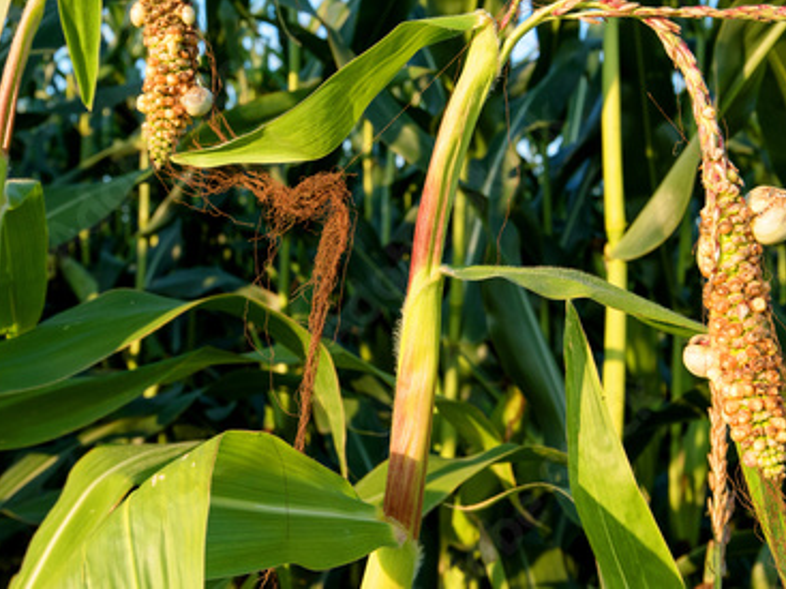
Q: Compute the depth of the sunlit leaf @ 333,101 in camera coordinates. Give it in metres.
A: 0.466 metres
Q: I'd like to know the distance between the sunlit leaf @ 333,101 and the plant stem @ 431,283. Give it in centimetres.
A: 7.2 centimetres
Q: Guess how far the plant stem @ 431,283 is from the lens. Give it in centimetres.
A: 48.5 centimetres
